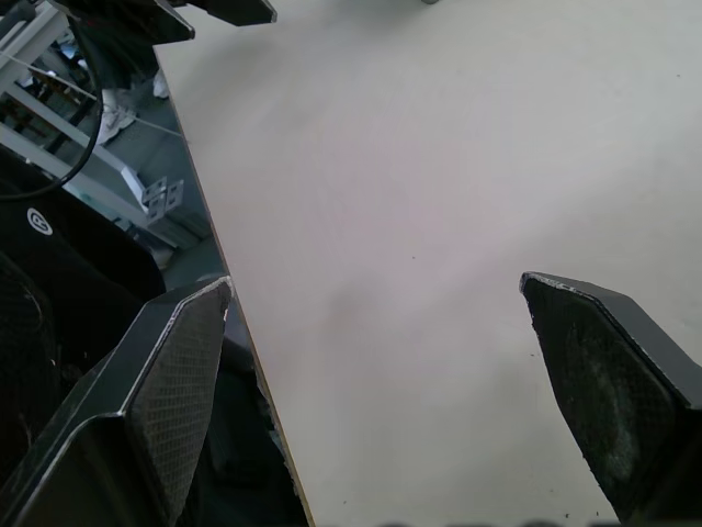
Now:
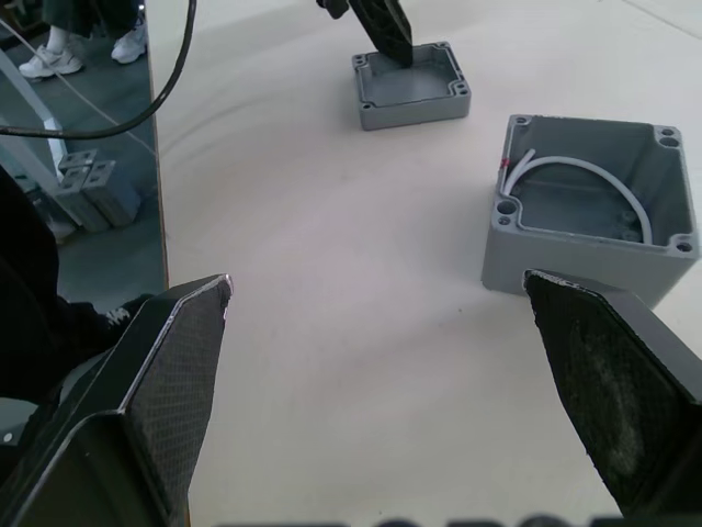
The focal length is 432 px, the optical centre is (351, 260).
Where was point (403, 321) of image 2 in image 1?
[410, 111]
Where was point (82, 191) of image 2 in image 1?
[166, 215]
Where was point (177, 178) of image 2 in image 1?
[192, 103]
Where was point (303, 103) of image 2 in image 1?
out of view
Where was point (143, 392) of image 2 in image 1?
on the gripper
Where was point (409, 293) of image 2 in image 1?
[412, 87]
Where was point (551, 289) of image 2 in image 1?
on the gripper
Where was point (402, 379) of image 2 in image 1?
[418, 155]
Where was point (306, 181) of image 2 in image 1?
[299, 50]
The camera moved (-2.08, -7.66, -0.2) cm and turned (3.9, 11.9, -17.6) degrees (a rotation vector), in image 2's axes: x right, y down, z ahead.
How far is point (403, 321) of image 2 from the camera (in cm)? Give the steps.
Same point in image 1: (410, 111)
Lens distortion: small
With the camera's turn undone = (410, 111) rotated by (-3.9, -11.9, 17.6) degrees = (357, 155)
Shift in y = 155 - 321 = -166 px
Pixels from centre = 155 - 260 = -105 px
Depth = (focal length * move down - pixels from centre * move ahead) / shift = (432 * (-7.66) - (-105) * (-0.2)) / (-166) = (-3309.12 - 21) / (-166) = -3330.12 / (-166) = 20.1 cm
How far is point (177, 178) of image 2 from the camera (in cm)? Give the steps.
Same point in image 1: (192, 103)
Lens distortion: small
With the camera's turn undone = (192, 103) rotated by (-3.9, -11.9, 17.6) degrees = (145, 66)
Shift in y = 66 - 178 = -112 px
Pixels from centre = 66 - 260 = -194 px
Depth = (focal length * move down - pixels from centre * move ahead) / shift = (432 * (-7.66) - (-194) * (-0.2)) / (-112) = (-3309.12 - 38.8) / (-112) = -3347.92 / (-112) = 29.9 cm
